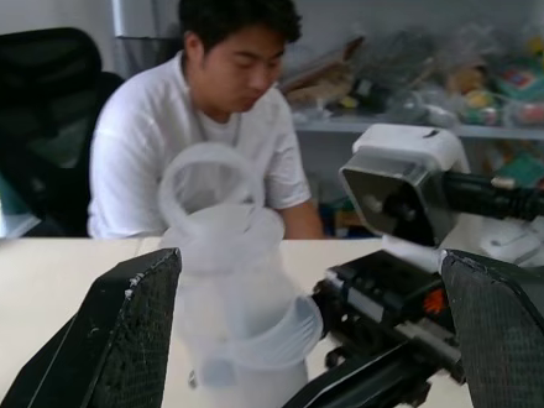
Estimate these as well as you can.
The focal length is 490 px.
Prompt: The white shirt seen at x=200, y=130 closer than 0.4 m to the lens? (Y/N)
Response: N.

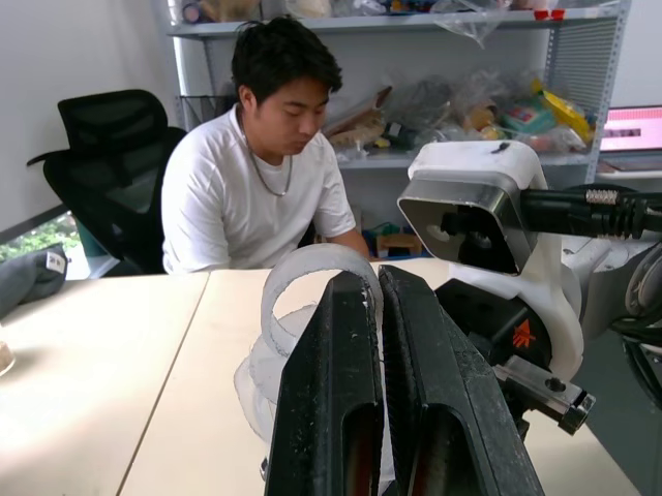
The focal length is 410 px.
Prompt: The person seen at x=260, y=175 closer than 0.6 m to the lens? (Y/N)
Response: N.

